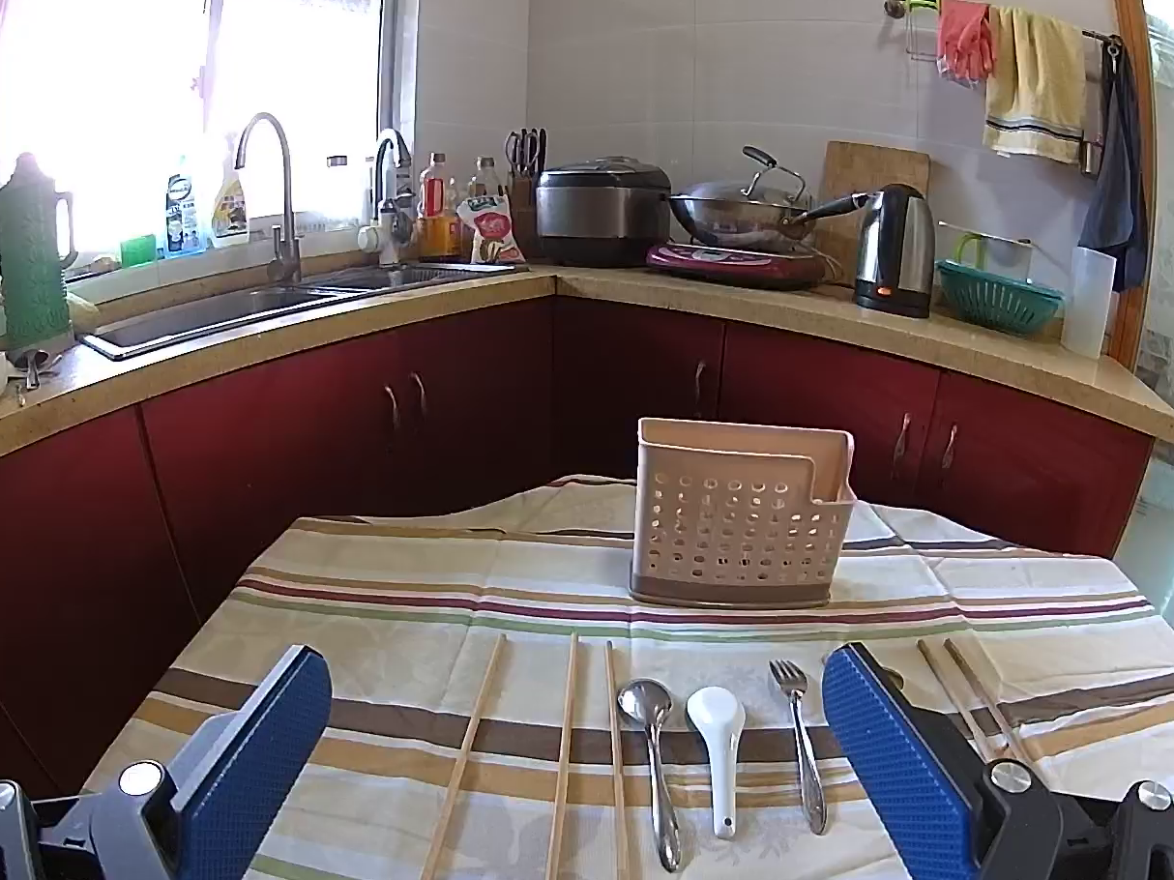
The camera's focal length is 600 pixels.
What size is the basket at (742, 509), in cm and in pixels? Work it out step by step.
Actual span ≈ 16.0 cm
Edges: (738, 607), (749, 425)
Span in the image = √((749 − 738)² + (607 − 425)²) = 182 px
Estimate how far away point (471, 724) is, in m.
0.381
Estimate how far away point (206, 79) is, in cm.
94.0
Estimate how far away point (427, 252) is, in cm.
134.5
